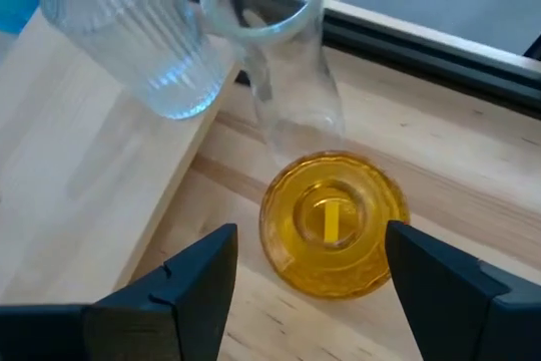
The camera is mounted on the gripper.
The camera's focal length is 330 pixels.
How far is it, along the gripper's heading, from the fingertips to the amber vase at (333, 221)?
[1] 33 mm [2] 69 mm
1
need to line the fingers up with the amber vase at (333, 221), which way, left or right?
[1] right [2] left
1
